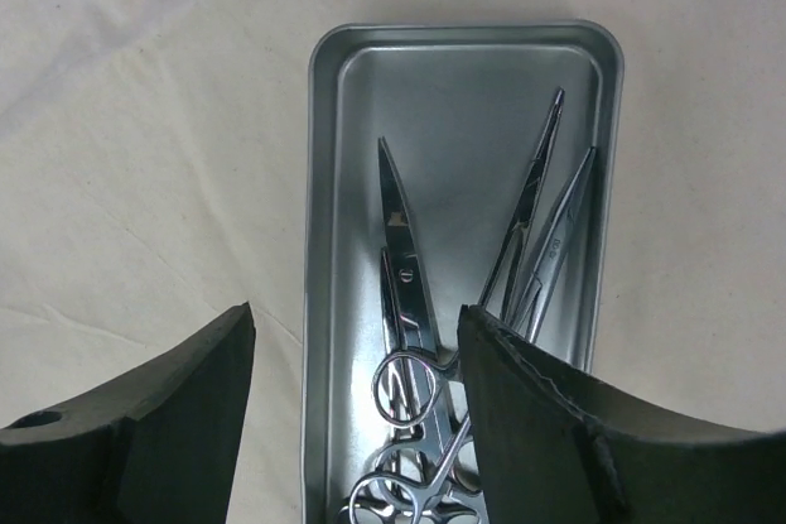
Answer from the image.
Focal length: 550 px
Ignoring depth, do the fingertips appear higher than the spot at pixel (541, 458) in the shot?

Yep.

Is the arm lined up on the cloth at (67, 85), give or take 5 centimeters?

nope

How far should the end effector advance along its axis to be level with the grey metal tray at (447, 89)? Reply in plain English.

The approach depth from the fingertips to the grey metal tray is about 7.3 centimeters.

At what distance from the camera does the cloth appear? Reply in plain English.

In this image, the depth of the cloth is roughly 21.4 centimeters.

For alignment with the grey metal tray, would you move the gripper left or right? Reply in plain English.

To reach the grey metal tray, the hand has to go right.

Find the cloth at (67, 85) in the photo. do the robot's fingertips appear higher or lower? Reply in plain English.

In the photo, the robot's fingertips appear lower than the cloth at (67, 85).

